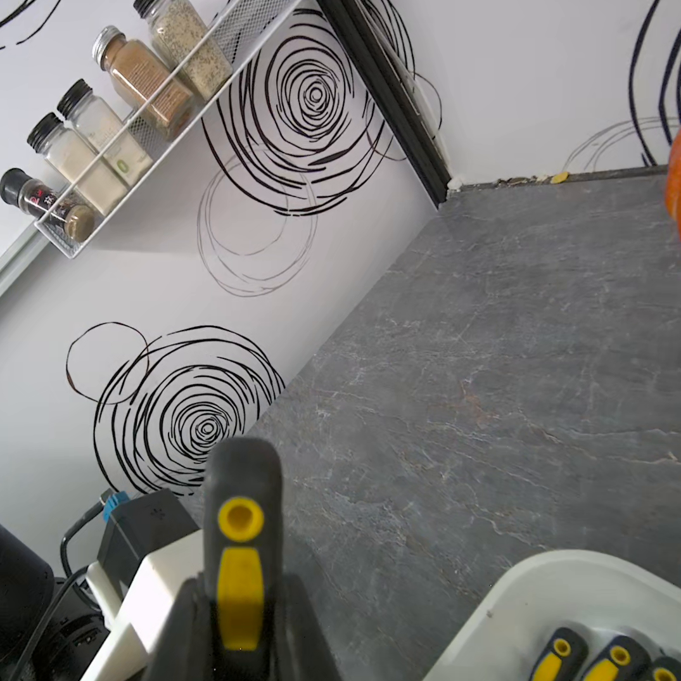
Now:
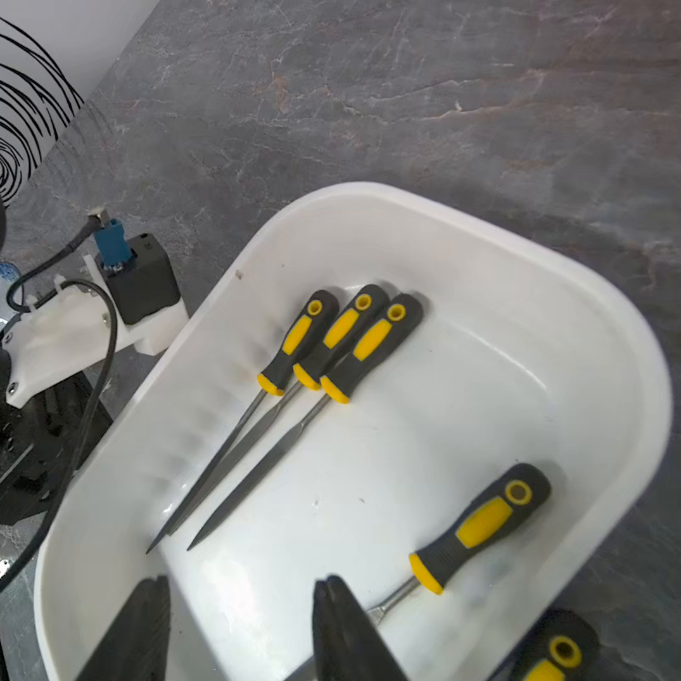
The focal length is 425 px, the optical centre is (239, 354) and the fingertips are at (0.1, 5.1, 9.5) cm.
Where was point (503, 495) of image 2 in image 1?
out of view
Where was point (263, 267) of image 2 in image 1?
[509, 606]
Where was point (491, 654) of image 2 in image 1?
out of view
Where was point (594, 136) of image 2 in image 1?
out of view
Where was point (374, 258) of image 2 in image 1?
[623, 611]
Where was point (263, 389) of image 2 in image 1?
out of view
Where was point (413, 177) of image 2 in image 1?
[640, 518]
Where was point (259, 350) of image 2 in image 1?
[505, 679]
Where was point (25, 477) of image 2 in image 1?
out of view
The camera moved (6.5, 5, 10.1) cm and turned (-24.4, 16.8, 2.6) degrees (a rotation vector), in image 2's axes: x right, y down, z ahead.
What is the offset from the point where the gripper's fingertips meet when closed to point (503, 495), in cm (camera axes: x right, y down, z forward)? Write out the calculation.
In image 1: out of view, so can't triangulate
Estimated depth ≈ 16.4 cm
Right of the camera ≈ 10.2 cm
Down from the camera ≈ 5.1 cm
From the fingertips = (right, down, depth) - fingertips = (10.2, 5.1, 16.4) - (0.1, 5.1, 9.5) = (10.1, 0.0, 6.9) cm
Between the fingers? no
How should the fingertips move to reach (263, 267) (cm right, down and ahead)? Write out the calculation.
In image 1: (509, 606)
Lens distortion: small, but non-square pixels can throw off triangulation
Estimated depth ≈ 21.2 cm
Right of the camera ≈ 1.2 cm
Down from the camera ≈ -4.1 cm
From the fingertips = (right, down, depth) - fingertips = (1.2, -4.1, 21.2) - (0.1, 5.1, 9.5) = (1.1, -9.2, 11.7) cm
Between the fingers? no
